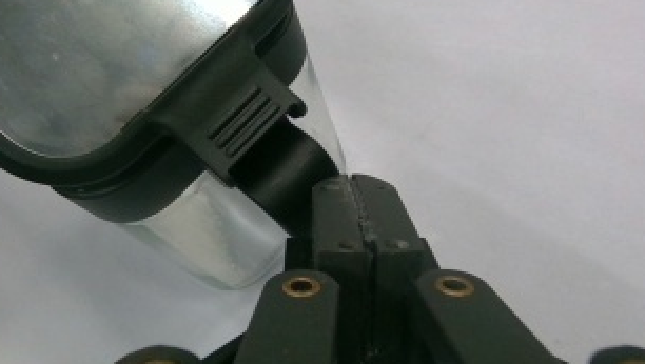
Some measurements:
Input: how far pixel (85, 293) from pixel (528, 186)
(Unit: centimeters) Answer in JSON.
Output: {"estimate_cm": 17.2}
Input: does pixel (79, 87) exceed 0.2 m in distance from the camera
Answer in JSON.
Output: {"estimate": false}
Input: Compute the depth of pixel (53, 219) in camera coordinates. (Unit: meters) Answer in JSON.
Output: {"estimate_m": 0.202}
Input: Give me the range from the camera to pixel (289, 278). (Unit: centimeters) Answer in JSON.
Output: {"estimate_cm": 7.3}
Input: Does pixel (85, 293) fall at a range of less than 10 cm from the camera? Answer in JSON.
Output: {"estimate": false}
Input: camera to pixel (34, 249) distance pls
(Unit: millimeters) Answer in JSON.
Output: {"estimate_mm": 196}
